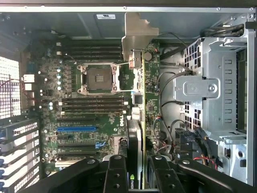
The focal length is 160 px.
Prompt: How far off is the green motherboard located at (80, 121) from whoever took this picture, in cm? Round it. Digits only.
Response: 37

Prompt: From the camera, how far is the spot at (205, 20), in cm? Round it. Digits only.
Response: 28

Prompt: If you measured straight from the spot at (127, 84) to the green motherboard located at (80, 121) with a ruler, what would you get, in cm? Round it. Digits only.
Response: 14

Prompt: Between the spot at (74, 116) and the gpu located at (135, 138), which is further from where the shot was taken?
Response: spot at (74, 116)

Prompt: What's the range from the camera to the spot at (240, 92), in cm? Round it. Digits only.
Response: 30

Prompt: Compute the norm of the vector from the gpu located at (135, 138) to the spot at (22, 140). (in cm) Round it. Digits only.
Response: 28

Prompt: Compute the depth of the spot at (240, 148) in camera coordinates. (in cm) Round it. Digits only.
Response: 27

